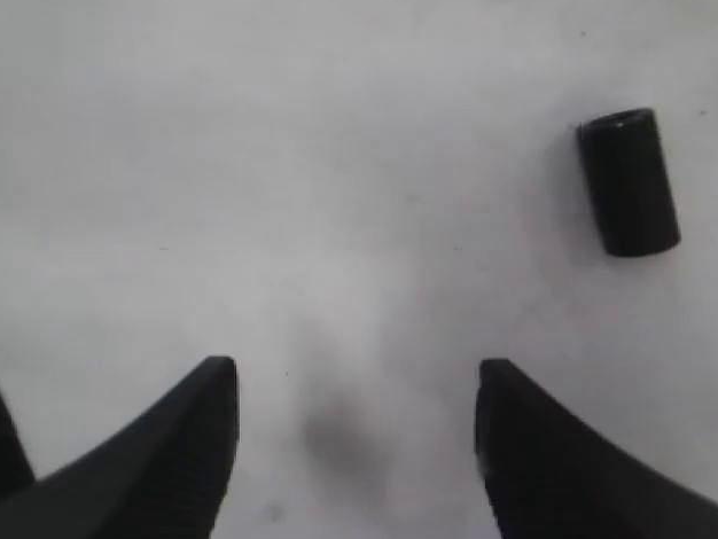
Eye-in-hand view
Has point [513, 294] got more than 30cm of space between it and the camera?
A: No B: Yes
A
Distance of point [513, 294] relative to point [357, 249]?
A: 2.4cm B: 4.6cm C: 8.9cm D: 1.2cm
B
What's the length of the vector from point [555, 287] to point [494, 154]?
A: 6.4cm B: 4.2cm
B
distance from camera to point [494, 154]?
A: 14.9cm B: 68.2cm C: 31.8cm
A
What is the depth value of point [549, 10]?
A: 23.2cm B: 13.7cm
B
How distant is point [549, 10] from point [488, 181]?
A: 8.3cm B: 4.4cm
B
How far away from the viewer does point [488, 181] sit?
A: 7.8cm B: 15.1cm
B
